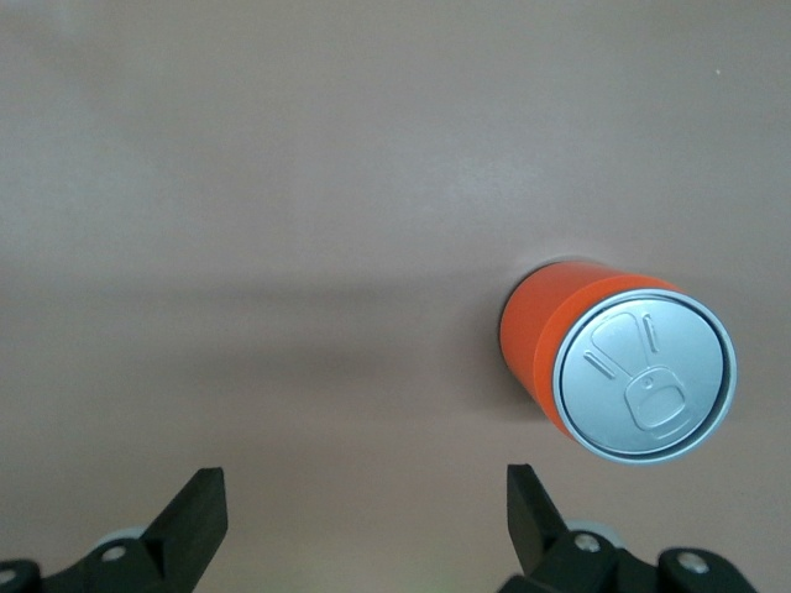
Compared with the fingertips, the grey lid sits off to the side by 0.238 m right.
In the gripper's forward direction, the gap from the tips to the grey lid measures 0.262 m.
